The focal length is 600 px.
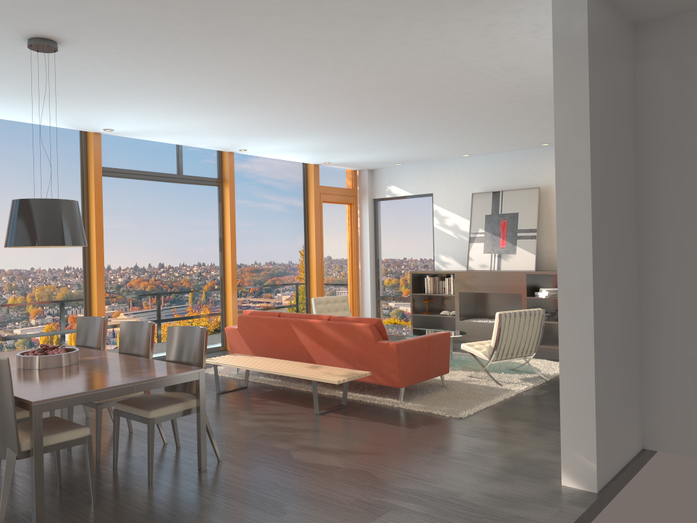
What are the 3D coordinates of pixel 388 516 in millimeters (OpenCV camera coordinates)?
(231, 1481, 3435)

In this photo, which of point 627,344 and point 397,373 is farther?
point 397,373

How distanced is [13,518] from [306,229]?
312 inches

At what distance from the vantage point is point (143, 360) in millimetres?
4652

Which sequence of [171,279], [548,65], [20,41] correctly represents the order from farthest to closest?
[171,279], [548,65], [20,41]

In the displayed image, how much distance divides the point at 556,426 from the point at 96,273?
19.2 feet

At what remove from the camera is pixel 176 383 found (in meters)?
4.10

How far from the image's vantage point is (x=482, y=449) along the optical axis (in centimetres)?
456

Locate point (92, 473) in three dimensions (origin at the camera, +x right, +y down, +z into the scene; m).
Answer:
(-1.56, 1.33, 3.69)

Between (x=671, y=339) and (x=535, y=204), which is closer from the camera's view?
(x=671, y=339)

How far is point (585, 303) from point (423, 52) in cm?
248

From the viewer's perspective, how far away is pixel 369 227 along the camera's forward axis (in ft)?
39.1

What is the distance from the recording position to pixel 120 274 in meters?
8.32

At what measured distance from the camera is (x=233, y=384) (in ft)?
23.2

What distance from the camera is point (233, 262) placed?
9586 millimetres

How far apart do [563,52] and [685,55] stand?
3.80ft

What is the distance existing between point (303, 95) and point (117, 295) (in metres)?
4.03

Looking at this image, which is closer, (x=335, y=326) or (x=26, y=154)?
(x=335, y=326)

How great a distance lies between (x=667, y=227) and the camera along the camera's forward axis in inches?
172

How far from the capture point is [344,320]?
623cm

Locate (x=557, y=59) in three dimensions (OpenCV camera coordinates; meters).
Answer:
(1.32, -1.24, 3.81)

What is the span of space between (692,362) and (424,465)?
2035 millimetres

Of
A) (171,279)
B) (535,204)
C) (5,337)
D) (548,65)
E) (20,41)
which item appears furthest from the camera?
(535,204)
